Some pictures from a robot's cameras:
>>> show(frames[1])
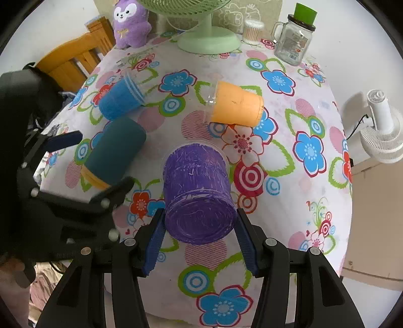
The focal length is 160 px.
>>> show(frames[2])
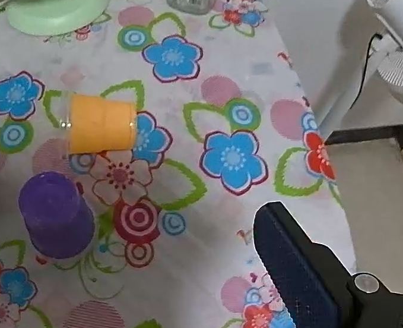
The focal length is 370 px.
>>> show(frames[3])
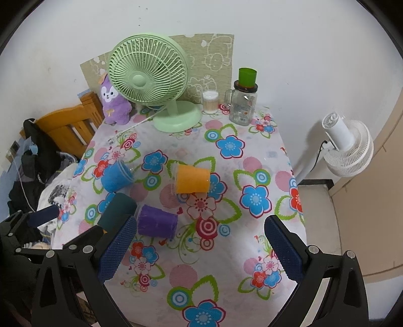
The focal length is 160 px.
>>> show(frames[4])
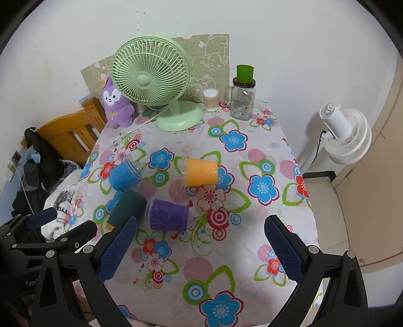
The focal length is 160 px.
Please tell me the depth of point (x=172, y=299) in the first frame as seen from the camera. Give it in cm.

about 17.6 cm

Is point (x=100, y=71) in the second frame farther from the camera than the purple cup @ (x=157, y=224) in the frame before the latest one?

yes

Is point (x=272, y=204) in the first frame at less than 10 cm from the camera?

no

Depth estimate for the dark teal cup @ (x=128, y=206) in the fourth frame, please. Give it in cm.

about 30.6 cm

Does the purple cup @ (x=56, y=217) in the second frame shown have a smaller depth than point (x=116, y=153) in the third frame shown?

yes

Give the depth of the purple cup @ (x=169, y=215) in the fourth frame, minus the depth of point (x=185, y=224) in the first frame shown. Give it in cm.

18.0 cm

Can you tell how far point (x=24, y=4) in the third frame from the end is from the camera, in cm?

about 48.8 cm

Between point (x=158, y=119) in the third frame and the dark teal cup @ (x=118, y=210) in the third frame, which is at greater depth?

point (x=158, y=119) in the third frame

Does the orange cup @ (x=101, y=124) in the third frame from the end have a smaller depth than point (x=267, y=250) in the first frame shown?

no

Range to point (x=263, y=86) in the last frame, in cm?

about 51.9 cm

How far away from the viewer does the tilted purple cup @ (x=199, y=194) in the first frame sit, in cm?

about 9.0 cm

